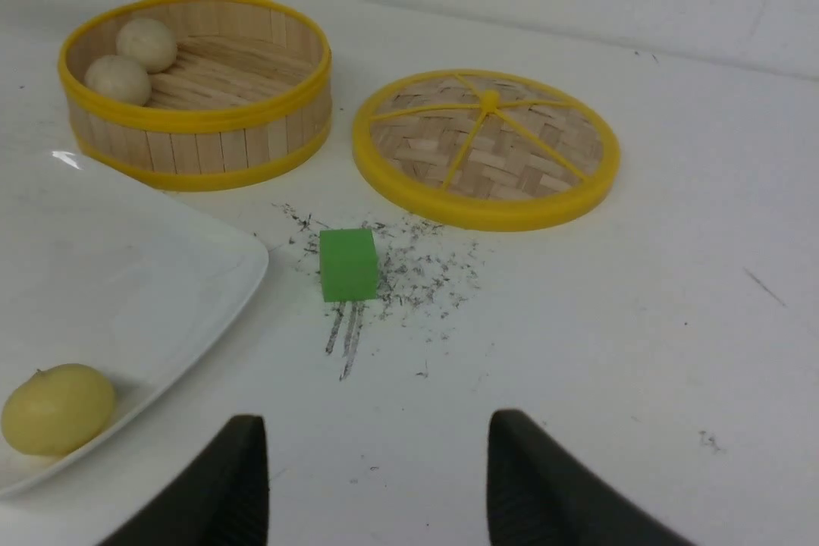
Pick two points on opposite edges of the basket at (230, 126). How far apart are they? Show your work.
True size ≈ 20.4 cm
Edges: (66, 95), (330, 95)
Size in the image = 330 − 66 = 264 px
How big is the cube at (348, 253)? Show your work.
True size ≈ 4.7 cm
Edges: (347, 229), (350, 300)
Size in the image = √((350 − 347)² + (300 − 229)²) = 71 px
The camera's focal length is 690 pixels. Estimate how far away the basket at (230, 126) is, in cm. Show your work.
Distance = focal length × true size / size in the image = 690 × 20.4 / 264 = 53.3 cm
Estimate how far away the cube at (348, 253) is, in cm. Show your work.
Distance = focal length × true size / size in the image = 690 × 4.7 / 71 = 45.7 cm
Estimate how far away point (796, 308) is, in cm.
46.6
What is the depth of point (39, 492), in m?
0.347
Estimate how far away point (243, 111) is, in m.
0.500
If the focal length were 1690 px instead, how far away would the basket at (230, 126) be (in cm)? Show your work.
Distance = focal length × true size / size in the image = 1690 × 20.4 / 264 = 130.6 cm
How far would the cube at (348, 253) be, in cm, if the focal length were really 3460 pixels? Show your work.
Distance = focal length × true size / size in the image = 3460 × 4.7 / 71 = 229.0 cm
